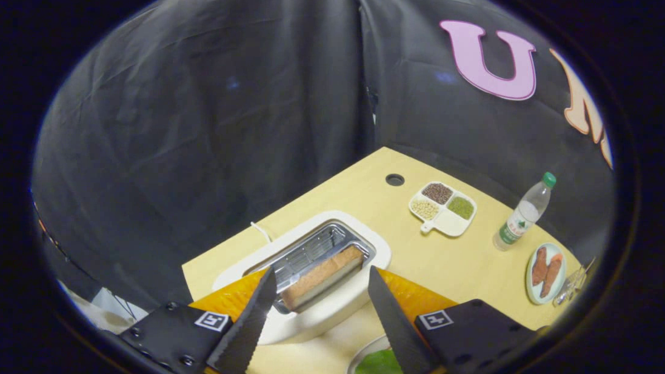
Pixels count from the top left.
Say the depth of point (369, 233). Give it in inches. Point (369, 233) sits about 9.2in away.
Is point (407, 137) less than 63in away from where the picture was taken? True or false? true
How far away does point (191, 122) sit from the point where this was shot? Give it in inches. 18.1in or so.
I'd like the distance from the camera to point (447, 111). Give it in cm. 51.4cm from the camera.
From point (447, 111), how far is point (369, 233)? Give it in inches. I get 21.5in.
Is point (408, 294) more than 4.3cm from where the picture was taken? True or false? true
